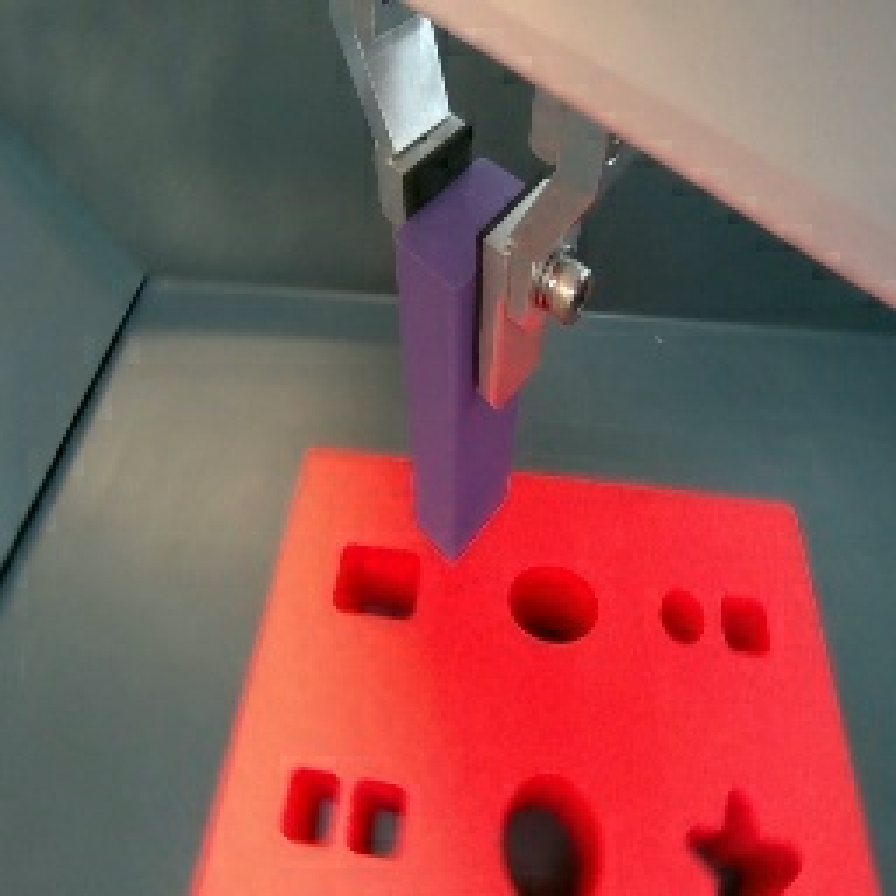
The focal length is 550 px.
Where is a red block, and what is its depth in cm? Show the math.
Location: (642, 670)
Edges: (250, 673), (827, 673)
Size in the image = 827 - 250 = 577 px
True size ~ 22.8 cm
Depth = focal length * true size / size in the image = 550 * 22.8 / 577 = 21.7 cm
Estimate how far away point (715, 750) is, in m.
0.20
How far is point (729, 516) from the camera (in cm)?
24.3
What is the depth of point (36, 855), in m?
0.24
